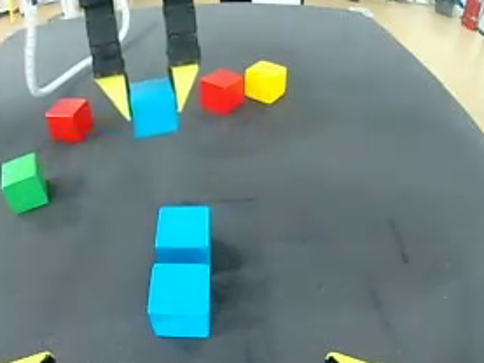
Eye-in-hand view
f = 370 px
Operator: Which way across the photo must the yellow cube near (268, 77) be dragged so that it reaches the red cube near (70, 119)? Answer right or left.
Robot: left
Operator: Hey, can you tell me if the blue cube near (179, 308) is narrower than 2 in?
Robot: yes
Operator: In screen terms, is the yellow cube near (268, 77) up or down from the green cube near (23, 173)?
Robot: up
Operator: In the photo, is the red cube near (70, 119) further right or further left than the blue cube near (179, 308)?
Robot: left
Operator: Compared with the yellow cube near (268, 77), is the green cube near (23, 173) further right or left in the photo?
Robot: left
